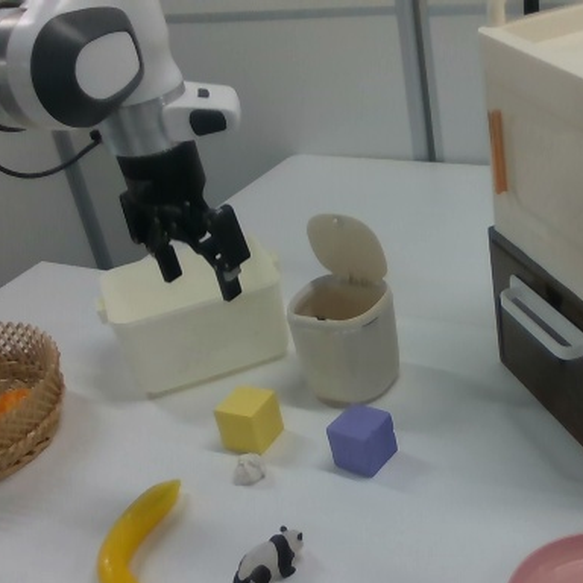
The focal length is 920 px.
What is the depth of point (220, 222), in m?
0.887
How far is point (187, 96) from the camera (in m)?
0.848
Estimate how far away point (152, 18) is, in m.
0.800
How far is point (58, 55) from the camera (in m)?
0.712
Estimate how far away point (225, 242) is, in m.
0.894
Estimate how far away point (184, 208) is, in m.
0.899
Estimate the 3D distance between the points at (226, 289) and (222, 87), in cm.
19.8
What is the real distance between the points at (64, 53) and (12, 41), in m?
0.041
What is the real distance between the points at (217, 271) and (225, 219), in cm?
6.1
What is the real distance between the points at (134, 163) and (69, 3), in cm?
16.6
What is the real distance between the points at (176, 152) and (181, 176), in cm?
2.3
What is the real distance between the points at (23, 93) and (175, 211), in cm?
21.1
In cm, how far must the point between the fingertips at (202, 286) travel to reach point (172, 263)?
4.7
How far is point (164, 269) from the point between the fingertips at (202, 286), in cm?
4.7
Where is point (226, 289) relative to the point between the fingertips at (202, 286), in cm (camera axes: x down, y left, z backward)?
0.6, -3.4, 3.9
